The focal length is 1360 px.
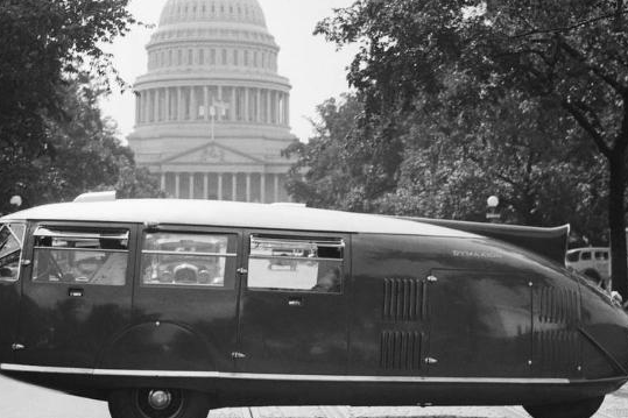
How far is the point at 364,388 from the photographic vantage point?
11715 mm

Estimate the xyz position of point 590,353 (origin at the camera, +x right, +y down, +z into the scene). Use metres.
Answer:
(2.49, 1.31, 12.36)

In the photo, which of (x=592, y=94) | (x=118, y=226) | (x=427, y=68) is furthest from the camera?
(x=592, y=94)

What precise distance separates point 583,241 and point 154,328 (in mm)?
54266

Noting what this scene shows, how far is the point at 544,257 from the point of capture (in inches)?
497

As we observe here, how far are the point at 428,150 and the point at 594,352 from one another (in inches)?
1805

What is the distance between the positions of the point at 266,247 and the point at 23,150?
25.5 m

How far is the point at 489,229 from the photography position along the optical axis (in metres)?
12.6

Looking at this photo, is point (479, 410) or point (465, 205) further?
point (465, 205)

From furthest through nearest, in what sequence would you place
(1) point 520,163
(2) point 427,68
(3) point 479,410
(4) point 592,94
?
(1) point 520,163 → (4) point 592,94 → (2) point 427,68 → (3) point 479,410

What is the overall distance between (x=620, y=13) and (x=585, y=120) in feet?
31.5

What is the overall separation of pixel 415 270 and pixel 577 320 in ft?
5.23

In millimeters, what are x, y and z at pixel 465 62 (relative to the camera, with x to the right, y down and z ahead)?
(2929, -2840, 26525)

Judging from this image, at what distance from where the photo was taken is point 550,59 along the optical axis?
99.0 ft

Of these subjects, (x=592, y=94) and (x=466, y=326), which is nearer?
(x=466, y=326)

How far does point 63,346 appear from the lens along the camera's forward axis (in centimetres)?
1143

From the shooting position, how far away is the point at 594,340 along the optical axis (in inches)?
487

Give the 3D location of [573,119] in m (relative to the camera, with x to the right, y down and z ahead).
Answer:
(6.80, -2.35, 35.94)

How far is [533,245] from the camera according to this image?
1277cm

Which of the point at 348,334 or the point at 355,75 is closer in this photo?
the point at 348,334

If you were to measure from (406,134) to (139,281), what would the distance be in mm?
54703

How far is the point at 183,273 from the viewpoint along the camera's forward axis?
11.6 meters

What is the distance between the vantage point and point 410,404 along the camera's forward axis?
1207 centimetres
